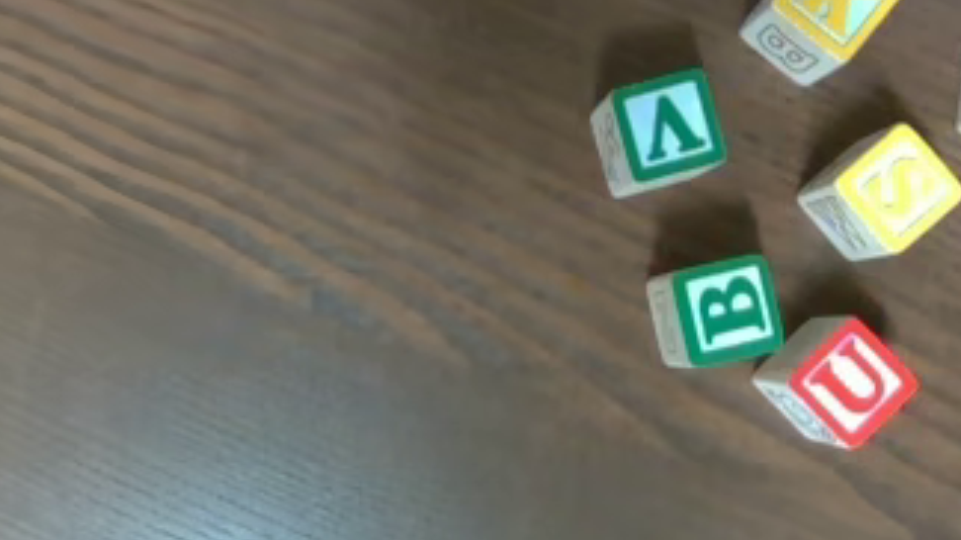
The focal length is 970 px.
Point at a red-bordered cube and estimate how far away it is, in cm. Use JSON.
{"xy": [837, 381], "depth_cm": 29.4}
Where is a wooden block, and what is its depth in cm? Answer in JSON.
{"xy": [817, 19], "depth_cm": 29.6}
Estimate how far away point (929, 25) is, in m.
0.324
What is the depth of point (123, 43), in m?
0.332
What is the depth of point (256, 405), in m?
0.330
